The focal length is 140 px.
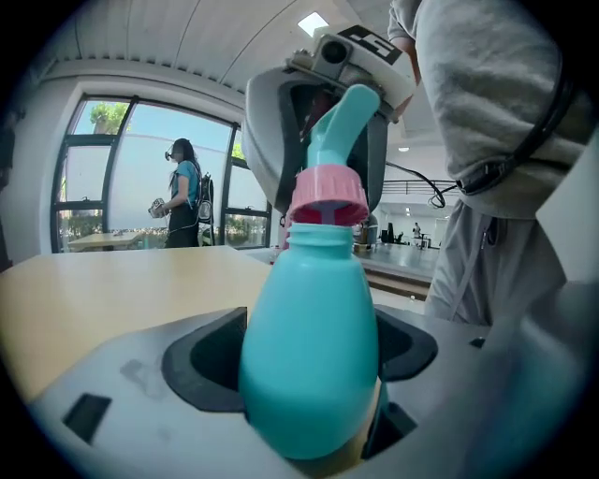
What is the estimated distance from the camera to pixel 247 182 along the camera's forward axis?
2229 mm

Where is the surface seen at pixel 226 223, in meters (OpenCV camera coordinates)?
(-1.230, -0.257, 2.095)

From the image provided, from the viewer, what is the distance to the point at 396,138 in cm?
191.4

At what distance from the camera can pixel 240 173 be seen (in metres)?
2.093

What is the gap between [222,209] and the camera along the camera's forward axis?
200.3 centimetres

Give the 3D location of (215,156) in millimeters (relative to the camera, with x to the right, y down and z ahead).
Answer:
(-1309, -1240, 1753)

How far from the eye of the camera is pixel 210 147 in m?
1.656

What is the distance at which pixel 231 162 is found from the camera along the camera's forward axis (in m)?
1.931

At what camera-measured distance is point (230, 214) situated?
211.5 centimetres

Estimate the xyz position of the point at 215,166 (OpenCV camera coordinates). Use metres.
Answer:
(-1.307, -1.098, 1.790)

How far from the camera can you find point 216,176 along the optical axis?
1838 millimetres

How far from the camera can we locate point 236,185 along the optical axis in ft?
6.869
